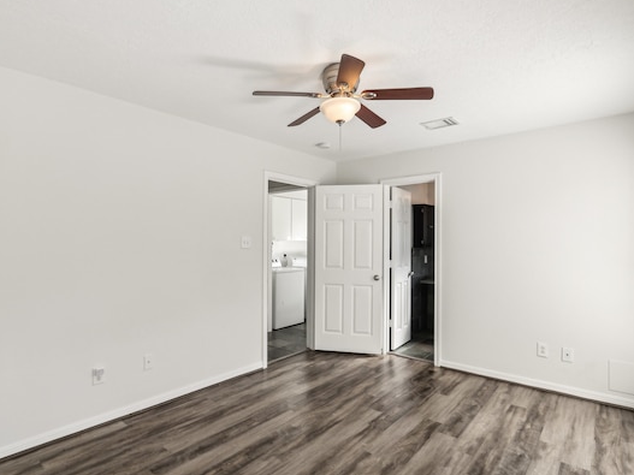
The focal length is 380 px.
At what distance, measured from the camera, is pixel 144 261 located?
297cm

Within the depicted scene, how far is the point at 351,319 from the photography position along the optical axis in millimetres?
4405

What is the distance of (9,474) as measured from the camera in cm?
213

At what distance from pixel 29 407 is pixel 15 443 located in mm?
211

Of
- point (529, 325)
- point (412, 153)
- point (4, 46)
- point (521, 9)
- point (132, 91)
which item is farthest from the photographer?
point (412, 153)

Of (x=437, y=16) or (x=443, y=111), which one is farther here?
(x=443, y=111)

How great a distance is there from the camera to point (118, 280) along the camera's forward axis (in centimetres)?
281

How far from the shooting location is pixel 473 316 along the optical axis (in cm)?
382

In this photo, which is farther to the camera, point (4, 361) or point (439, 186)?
point (439, 186)

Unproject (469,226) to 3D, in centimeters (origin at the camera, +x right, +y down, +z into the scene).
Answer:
(155, -11, 384)

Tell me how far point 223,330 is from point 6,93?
2.38 metres

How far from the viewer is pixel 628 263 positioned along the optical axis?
3027 millimetres

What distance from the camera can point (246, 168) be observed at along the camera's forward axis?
376 cm

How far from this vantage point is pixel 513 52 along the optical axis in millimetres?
2099

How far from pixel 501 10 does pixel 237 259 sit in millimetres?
2823

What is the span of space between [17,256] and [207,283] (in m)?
1.41

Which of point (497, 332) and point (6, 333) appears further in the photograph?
point (497, 332)

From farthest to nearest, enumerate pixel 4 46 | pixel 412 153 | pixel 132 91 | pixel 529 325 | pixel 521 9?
pixel 412 153 → pixel 529 325 → pixel 132 91 → pixel 4 46 → pixel 521 9

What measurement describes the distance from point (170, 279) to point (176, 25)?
6.42 feet

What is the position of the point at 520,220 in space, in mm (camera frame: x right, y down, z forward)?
(1905, -157, 3547)

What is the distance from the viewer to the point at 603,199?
3136mm

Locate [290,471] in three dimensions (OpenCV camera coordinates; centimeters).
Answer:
(-15, 136, 218)

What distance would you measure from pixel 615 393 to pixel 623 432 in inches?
20.8
